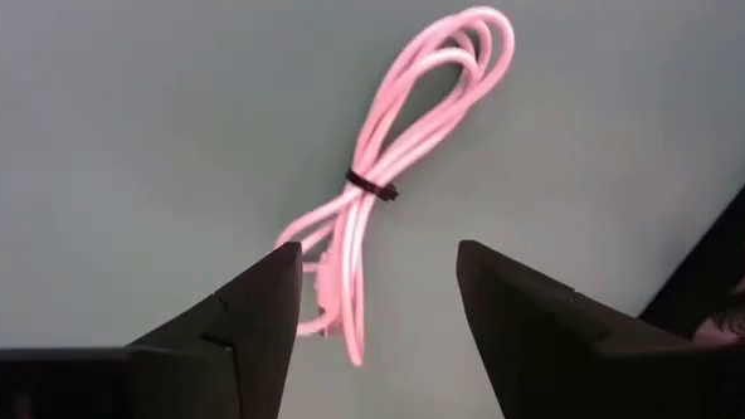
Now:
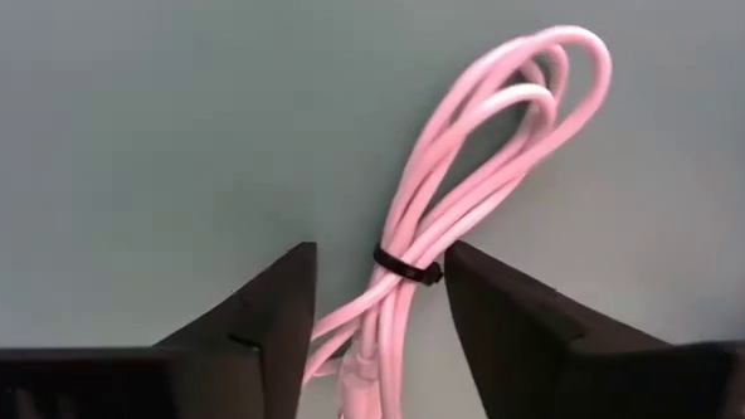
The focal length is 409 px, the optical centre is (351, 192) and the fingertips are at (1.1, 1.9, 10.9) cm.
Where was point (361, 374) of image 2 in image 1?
[329, 261]
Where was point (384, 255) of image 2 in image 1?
[352, 173]
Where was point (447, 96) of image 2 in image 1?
[400, 54]
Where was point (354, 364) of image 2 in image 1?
[326, 255]
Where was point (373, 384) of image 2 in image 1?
[337, 266]
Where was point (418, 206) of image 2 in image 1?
[378, 138]
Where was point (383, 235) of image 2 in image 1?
[354, 154]
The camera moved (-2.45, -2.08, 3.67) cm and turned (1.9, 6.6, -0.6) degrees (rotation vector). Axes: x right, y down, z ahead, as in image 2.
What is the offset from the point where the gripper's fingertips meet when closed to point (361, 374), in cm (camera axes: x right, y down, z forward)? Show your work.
In image 1: (329, 261)
Lens distortion: small
Corrected for the turn = (329, 261) rotated by (-1.9, -6.6, 0.6) degrees = (280, 276)
Disparity in y = 276 − 374 = -98 px
Pixels from centre = 276 − 192 = 84 px
Depth = (focal length × move down − pixels from centre × move ahead) / disparity = (409 × (-2.08) − 84 × 3.67) / (-98) = (-850.72 − 308.28) / (-98) = -1159 / (-98) = 11.8 cm
Right of the camera = (x − centre x) × depth / focal length = (361 − 351) × 11.8 / 409 = 0.3 cm
Down from the camera = (y − centre y) × depth / focal length = (374 − 192) × 11.8 / 409 = 5.3 cm
Offset = (right, down, depth) − fingertips = (0.3, 5.3, 11.8) − (1.1, 1.9, 10.9) = (-0.8, 3.4, 0.9) cm
Between the fingers? no
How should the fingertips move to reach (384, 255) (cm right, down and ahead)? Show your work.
In image 1: (352, 173)
Lens distortion: small
Corrected for the turn = (352, 173) rotated by (-1.9, -6.6, 0.6) degrees = (305, 186)
Disparity in x = 305 − 384 = -79 px
Pixels from centre = 305 − 351 = -46 px
Depth = (focal length × move right − pixels from centre × move ahead) / disparity = (409 × (-2.45) − (-46) × 3.67) / (-79) = (-1002.05 − (-168.82)) / (-79) = -833.23 / (-79) = 10.5 cm
Right of the camera = (x − centre x) × depth / focal length = (384 − 351) × 10.5 / 409 = 0.8 cm
Down from the camera = (y − centre y) × depth / focal length = (255 − 192) × 10.5 / 409 = 1.6 cm
Offset = (right, down, depth) − fingertips = (0.8, 1.6, 10.5) − (1.1, 1.9, 10.9) = (-0.3, -0.3, -0.4) cm
Between the fingers? yes
